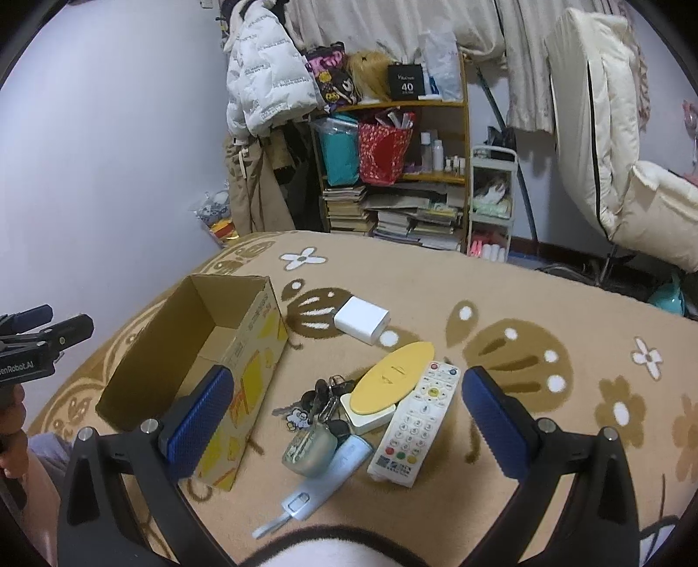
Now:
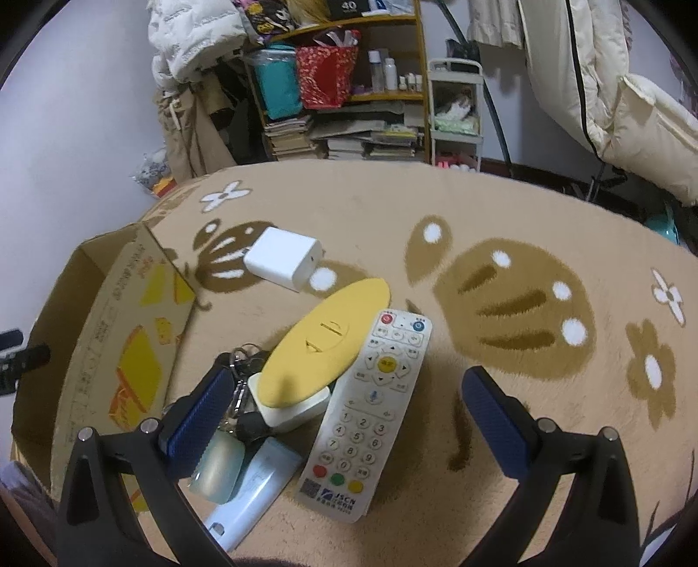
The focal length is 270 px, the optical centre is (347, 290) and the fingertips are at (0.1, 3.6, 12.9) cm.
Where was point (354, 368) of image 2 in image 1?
[413, 393]
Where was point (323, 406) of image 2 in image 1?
[390, 416]
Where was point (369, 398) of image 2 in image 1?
[422, 410]
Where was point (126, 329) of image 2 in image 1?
[250, 352]
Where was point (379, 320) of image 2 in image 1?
[429, 367]
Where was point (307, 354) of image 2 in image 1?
[383, 384]
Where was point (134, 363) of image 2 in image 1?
[250, 376]
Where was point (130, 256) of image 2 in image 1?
[260, 301]
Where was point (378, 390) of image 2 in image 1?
[427, 405]
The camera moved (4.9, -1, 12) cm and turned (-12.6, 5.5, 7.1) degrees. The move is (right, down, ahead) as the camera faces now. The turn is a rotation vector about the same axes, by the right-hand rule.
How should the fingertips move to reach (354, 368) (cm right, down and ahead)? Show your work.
In image 1: (413, 393)
Lens distortion: too large to triangulate
Depth by eye ≈ 16.9 cm
Right of the camera = (x - centre x) * depth / focal length = (354 - 347) * 16.9 / 270 = 0.4 cm
Down from the camera = (y - centre y) * depth / focal length = (368 - 290) * 16.9 / 270 = 4.9 cm
Offset = (right, down, depth) - fingertips = (0.4, 4.9, 16.9) - (0.1, 3.6, 12.9) = (0.3, 1.3, 4.0) cm
Between the fingers? no
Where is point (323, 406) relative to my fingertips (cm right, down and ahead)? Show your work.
In image 1: (390, 416)
Lens distortion: too large to triangulate
Depth by eye ≈ 17.5 cm
Right of the camera ≈ -1.7 cm
Down from the camera ≈ 8.1 cm
Offset = (right, down, depth) - fingertips = (-1.7, 8.1, 17.5) - (0.1, 3.6, 12.9) = (-1.8, 4.5, 4.6) cm
Between the fingers? no
